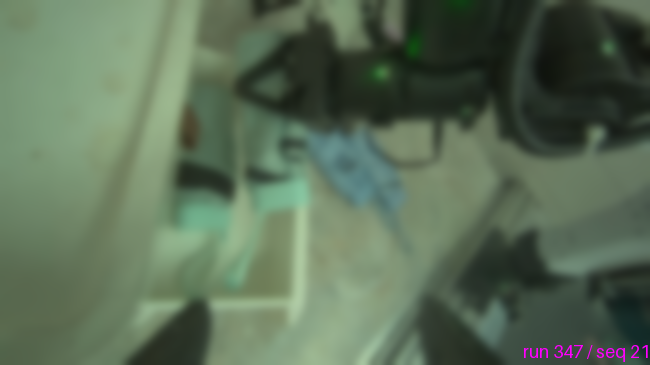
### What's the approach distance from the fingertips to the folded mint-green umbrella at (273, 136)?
Approximately 165 mm.

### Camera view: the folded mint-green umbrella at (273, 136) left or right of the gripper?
Left.

